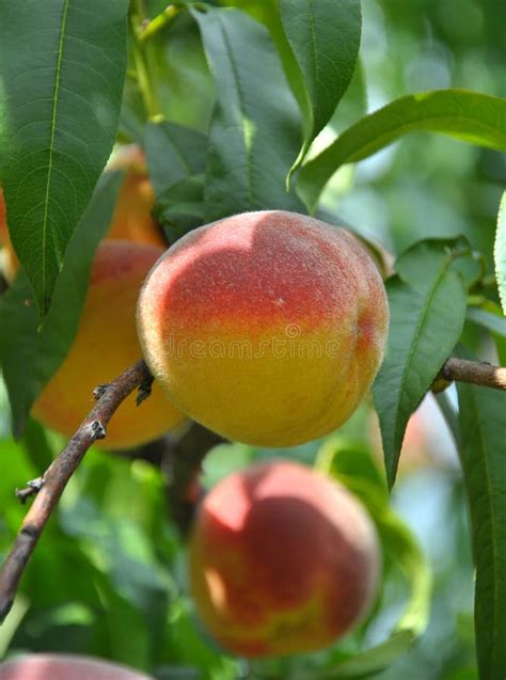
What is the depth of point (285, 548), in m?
1.71
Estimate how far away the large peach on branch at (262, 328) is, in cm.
150.5
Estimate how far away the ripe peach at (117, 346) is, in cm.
159.3
